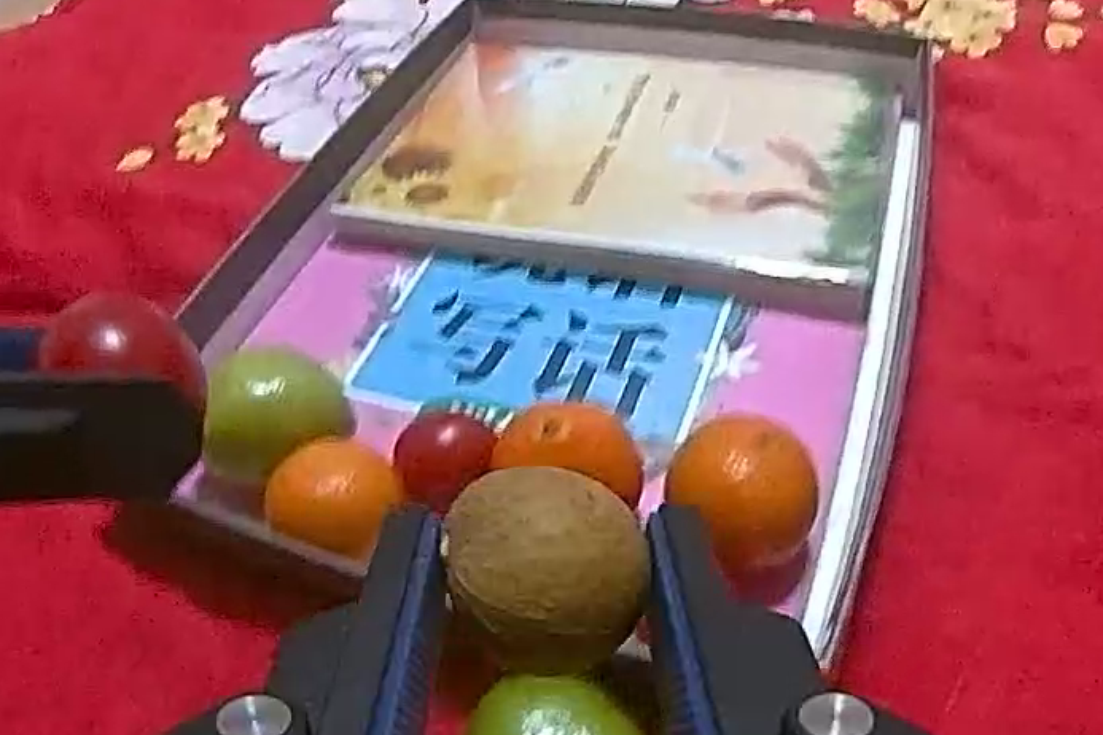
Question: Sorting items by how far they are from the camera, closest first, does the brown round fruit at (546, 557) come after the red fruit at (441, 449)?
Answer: no

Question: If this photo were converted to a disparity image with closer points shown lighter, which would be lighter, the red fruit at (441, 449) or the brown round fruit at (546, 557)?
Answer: the brown round fruit

